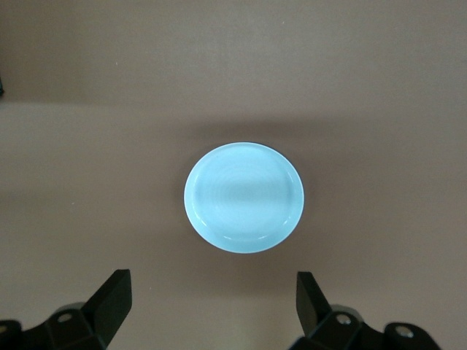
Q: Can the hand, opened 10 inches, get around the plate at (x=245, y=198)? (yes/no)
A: Yes
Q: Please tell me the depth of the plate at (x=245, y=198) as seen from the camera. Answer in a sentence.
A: In this image, the depth of the plate at (x=245, y=198) is roughly 17.8 inches.
